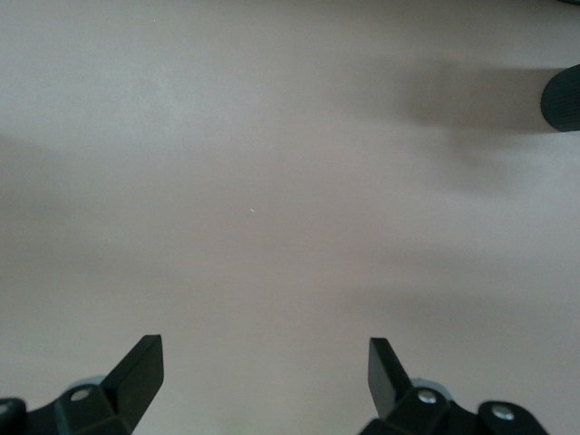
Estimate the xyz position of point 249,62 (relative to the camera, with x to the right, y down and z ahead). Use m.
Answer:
(-0.067, -0.246, 0.547)

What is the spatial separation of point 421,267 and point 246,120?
0.381 metres

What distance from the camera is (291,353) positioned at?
629 millimetres

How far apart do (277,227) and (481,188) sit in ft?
1.110

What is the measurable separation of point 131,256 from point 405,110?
520mm

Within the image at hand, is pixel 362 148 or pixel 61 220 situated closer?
pixel 362 148

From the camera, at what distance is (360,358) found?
62.5cm

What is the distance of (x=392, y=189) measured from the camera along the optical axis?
572mm

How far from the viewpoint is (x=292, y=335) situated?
24.53 inches

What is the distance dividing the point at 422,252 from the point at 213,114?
0.413 metres

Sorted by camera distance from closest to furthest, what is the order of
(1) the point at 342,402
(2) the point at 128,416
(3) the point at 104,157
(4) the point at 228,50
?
1. (2) the point at 128,416
2. (4) the point at 228,50
3. (3) the point at 104,157
4. (1) the point at 342,402

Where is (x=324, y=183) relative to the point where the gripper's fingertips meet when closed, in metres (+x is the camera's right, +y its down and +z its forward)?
(0.064, -0.118, 0.411)

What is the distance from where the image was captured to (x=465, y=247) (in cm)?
58.3

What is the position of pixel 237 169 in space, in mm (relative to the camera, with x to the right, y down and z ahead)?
(-89, -82, 576)

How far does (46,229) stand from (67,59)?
28.8 cm

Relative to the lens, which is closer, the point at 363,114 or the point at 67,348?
the point at 363,114

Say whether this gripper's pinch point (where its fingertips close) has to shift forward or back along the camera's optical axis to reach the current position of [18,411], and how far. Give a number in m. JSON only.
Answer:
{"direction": "back", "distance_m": 0.062}

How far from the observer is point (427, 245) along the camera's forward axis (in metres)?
0.585

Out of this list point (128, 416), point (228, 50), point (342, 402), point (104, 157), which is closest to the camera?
point (128, 416)

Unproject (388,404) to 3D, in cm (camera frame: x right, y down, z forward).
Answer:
(3.3, 6.4, 12.0)

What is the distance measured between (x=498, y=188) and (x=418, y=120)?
17.2 centimetres

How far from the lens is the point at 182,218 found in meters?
0.594

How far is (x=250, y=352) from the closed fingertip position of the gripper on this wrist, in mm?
506

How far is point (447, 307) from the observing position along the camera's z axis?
1.976ft

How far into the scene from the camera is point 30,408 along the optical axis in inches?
26.40

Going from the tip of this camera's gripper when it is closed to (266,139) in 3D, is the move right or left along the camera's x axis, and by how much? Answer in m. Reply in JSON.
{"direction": "left", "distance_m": 0.030}

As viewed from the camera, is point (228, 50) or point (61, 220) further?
point (61, 220)
